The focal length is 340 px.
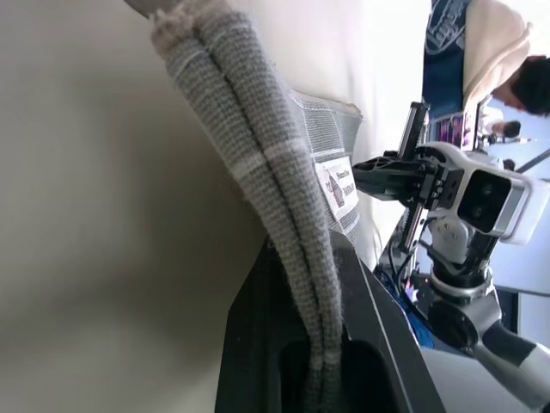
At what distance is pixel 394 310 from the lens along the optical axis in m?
0.062

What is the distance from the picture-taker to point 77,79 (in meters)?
0.070

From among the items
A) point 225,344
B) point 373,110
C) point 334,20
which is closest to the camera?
point 225,344

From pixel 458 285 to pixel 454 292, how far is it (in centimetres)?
1.3

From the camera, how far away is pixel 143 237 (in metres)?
0.080

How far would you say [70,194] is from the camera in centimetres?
7.0

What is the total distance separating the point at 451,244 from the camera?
0.332 metres

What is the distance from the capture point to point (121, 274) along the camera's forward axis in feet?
0.253

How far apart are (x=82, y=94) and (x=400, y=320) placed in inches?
3.05

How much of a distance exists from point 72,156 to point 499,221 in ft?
0.813

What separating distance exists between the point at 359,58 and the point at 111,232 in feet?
0.814

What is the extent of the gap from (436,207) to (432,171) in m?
0.030

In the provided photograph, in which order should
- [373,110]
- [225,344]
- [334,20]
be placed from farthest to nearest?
[373,110]
[334,20]
[225,344]

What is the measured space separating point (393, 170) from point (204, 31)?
203mm

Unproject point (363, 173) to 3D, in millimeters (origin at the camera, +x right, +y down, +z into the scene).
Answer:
(64, -25, 242)

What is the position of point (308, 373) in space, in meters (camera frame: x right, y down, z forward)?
(0.006, 0.029, 0.059)

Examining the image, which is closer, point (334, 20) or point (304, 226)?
point (304, 226)

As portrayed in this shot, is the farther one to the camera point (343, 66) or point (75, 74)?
point (343, 66)

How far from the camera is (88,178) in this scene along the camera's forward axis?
0.236 feet

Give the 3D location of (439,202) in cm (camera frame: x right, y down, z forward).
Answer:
(12.4, -0.4, 25.3)

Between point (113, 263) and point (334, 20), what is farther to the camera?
point (334, 20)

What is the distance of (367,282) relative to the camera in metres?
0.067

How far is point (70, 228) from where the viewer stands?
0.229 feet
